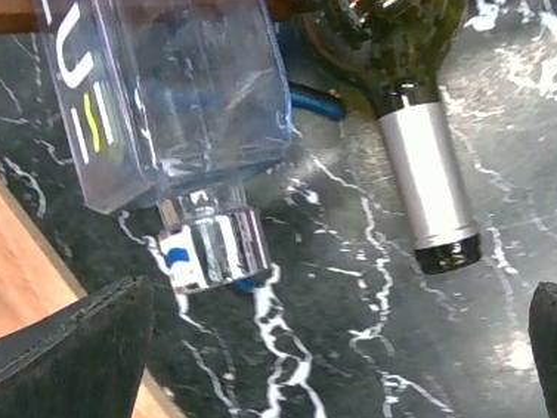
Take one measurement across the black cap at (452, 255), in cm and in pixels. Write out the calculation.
Actual size ≈ 2.5 cm
Endpoints: (420, 264), (480, 248)
Size in pixels = √((480 - 420)² + (264 - 248)²) = 62 px
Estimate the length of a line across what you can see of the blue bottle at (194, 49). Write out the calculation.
Actual size ≈ 7.2 cm
Endpoints: (57, 86), (273, 28)
Size in pixels = √((273 - 57)² + (86 - 28)²) = 224 px
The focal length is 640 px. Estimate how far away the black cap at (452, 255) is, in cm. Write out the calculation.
Depth = focal length · actual size / size in pixels = 640 · 2.5 / 62 = 25.8 cm
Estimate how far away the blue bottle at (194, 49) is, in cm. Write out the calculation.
Depth = focal length · actual size / size in pixels = 640 · 7.2 / 224 = 20.6 cm
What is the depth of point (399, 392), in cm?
35.2
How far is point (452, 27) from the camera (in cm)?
26.8
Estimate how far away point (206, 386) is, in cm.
36.5
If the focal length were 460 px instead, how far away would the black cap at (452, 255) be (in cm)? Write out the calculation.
Depth = focal length · actual size / size in pixels = 460 · 2.5 / 62 = 18.5 cm
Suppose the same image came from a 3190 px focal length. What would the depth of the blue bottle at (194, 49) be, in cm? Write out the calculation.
Depth = focal length · actual size / size in pixels = 3190 · 7.2 / 224 = 102.5 cm
